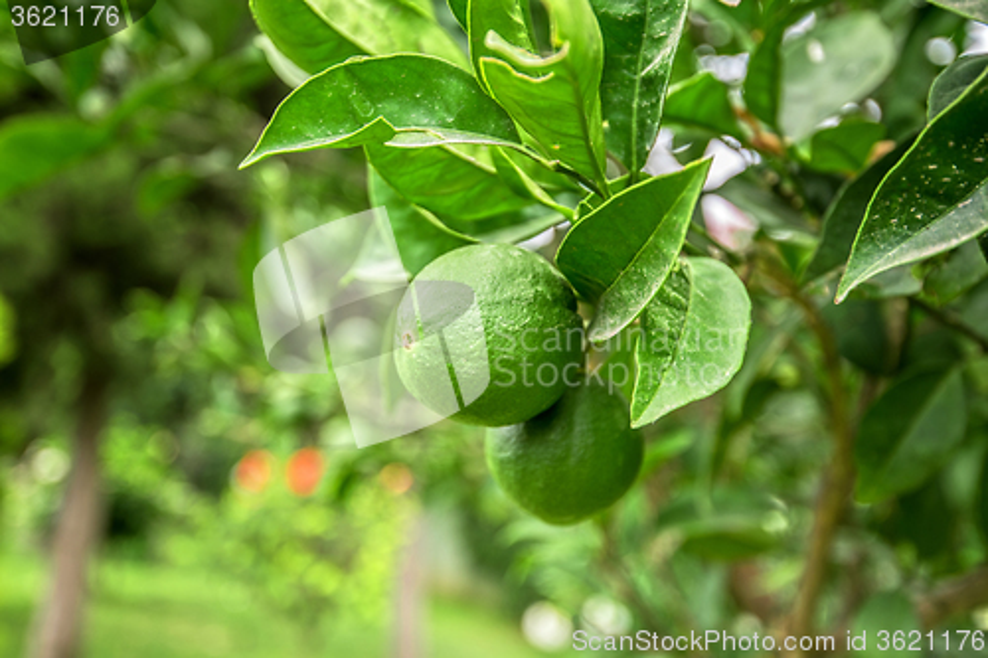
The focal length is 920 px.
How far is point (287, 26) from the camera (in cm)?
30.3
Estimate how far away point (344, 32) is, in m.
0.31
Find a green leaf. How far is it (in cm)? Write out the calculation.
Location: (386, 109)
Endpoints: (271, 119), (494, 103)
Size in the image = sqrt((494 - 271)^2 + (119 - 103)^2) = 224 px
Actual size ≈ 6.6 cm
Distance from the camera = focal length * actual size / size in the image = 920 * 6.6 / 224 = 27.1 cm
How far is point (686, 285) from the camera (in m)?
0.28
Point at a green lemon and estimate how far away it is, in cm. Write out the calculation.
Location: (489, 334)
Endpoints: (396, 354), (579, 317)
Size in the image = sqrt((579 - 396)^2 + (354 - 317)^2) = 187 px
Actual size ≈ 5.9 cm
Distance from the camera = focal length * actual size / size in the image = 920 * 5.9 / 187 = 29.0 cm
